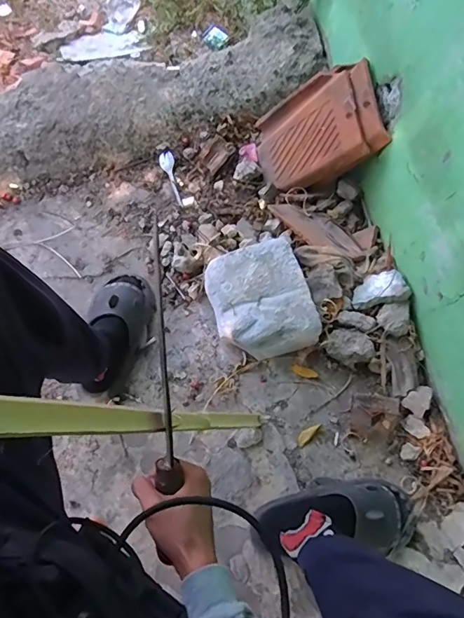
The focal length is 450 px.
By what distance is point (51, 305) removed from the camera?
54.5cm

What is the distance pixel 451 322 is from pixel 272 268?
355 mm

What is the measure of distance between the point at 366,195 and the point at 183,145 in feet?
1.575

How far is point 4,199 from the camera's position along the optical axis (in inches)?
44.04

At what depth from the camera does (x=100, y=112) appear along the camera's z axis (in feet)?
3.710

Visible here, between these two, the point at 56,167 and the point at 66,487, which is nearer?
the point at 66,487

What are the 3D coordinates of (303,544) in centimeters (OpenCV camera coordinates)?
(10.7, 35.3, 67.1)

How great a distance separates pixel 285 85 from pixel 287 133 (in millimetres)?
170

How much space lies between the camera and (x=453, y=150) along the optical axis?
712 millimetres

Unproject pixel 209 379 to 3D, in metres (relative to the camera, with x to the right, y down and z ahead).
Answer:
(-0.047, 0.150, 0.951)

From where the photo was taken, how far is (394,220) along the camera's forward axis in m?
0.952

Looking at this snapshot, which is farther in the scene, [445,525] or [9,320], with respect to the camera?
[445,525]

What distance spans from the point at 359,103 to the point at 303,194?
24.3 cm

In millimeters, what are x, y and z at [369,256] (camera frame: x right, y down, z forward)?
(305, -115, 990)

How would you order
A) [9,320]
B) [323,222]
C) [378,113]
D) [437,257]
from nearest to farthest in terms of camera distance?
1. [9,320]
2. [437,257]
3. [378,113]
4. [323,222]

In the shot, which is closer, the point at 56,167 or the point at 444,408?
the point at 444,408

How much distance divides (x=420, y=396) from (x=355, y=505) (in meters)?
0.264

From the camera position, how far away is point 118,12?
2.038 m

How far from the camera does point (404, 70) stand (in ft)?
2.664

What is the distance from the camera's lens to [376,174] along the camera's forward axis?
1007 mm

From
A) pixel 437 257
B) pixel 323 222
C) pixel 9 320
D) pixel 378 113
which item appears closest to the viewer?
pixel 9 320

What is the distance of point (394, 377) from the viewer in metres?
0.910

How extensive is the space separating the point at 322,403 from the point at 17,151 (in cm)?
94.2
